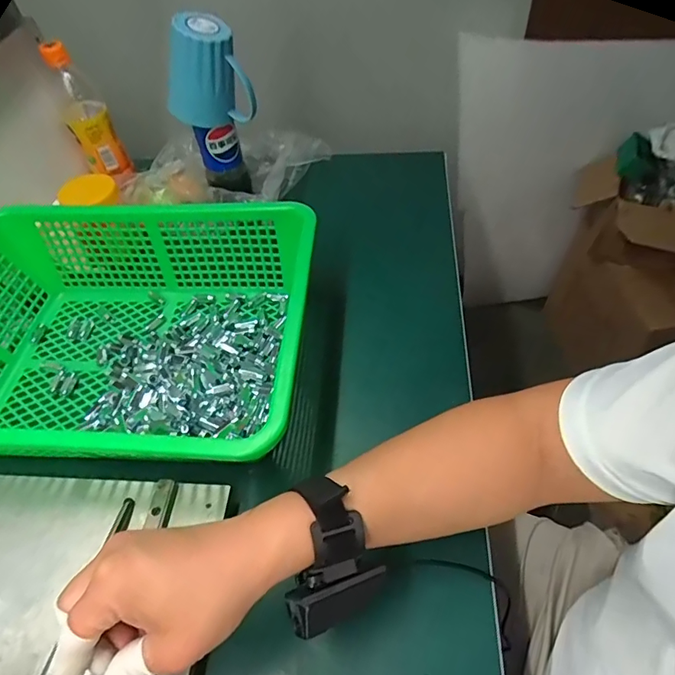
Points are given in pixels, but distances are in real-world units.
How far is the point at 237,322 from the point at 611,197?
86.4 cm

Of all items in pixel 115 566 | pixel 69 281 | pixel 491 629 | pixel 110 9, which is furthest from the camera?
pixel 110 9

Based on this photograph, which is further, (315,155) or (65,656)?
(315,155)

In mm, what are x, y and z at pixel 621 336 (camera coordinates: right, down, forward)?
(609, -2, 987)

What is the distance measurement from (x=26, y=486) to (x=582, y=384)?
0.49 meters

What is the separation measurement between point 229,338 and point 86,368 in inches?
6.76

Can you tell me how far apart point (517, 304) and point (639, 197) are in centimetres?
54.3

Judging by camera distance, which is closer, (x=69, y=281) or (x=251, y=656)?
(x=251, y=656)

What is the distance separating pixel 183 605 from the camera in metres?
0.27

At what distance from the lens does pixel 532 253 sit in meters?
1.27

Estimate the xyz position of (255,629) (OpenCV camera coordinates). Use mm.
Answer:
(-67, 239, 382)

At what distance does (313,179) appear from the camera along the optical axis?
0.75m

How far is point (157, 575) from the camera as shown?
267 millimetres

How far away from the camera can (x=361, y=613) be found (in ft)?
1.24

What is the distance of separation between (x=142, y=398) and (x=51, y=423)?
0.419 ft

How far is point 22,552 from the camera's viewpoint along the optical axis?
1.328 ft

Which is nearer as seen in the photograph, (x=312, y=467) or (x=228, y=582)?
(x=228, y=582)

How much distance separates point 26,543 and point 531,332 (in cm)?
119.9

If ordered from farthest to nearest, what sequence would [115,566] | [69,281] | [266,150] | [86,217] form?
[266,150] → [69,281] → [86,217] → [115,566]

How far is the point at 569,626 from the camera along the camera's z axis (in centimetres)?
40.6

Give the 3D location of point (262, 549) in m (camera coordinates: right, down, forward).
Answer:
(-0.046, 0.130, 0.287)

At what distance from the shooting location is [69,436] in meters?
0.37

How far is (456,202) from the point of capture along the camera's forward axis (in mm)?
1207
